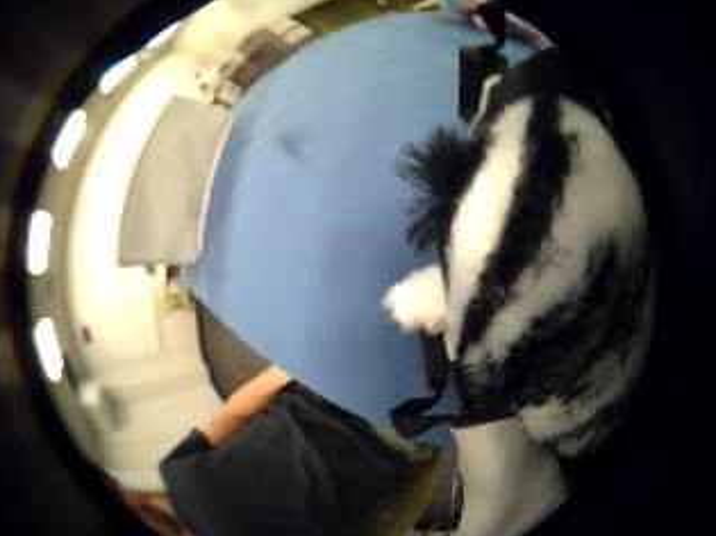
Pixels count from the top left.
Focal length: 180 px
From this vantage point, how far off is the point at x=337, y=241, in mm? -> Relative to the camera, the point at x=337, y=241 sits at a depth of 95 mm.
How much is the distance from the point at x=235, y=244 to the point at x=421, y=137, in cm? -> The Euclidean distance from the point at x=235, y=244 to the point at x=421, y=137 measures 18.1 cm.
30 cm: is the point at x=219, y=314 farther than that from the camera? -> no
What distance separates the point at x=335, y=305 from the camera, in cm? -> The camera sees the point at x=335, y=305 at a depth of 9.5 cm.
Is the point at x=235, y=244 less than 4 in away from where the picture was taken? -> no
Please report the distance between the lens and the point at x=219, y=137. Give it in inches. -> The point at x=219, y=137 is at a depth of 8.0 in.
